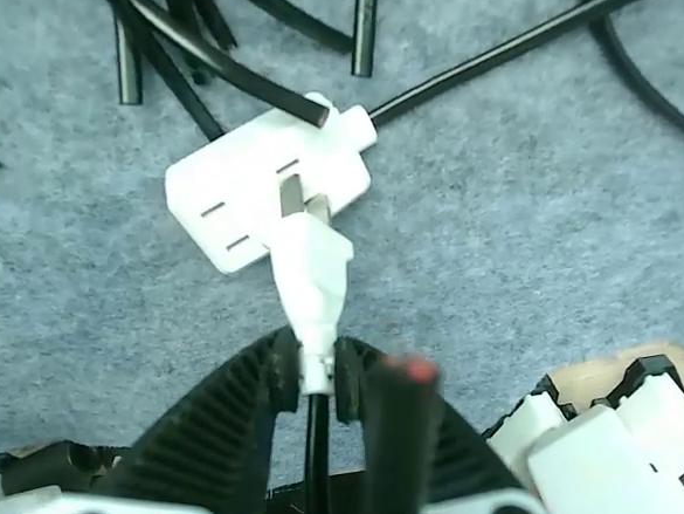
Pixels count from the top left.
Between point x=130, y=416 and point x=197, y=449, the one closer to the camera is point x=197, y=449.
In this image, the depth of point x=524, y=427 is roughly 21cm.
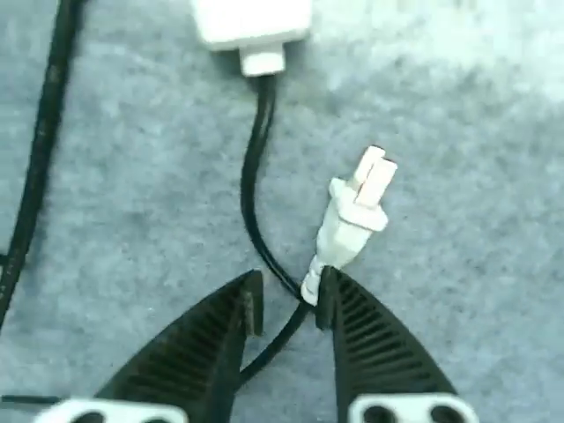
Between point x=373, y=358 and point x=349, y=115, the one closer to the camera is point x=373, y=358.
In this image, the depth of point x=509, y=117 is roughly 12cm.
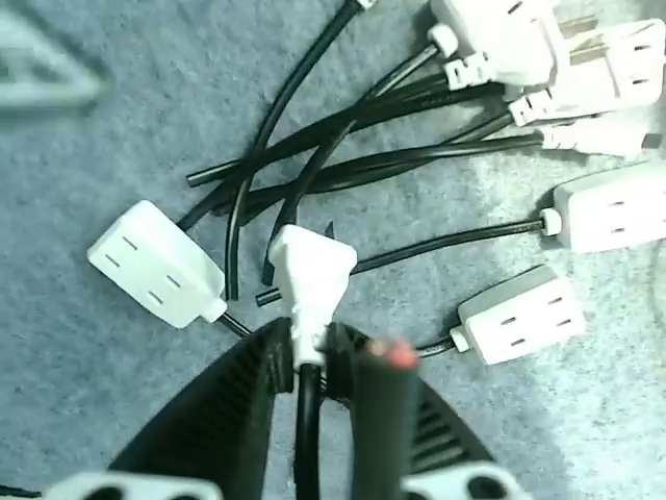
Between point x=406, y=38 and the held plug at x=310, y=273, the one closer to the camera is the held plug at x=310, y=273.
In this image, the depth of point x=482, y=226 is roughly 21cm.
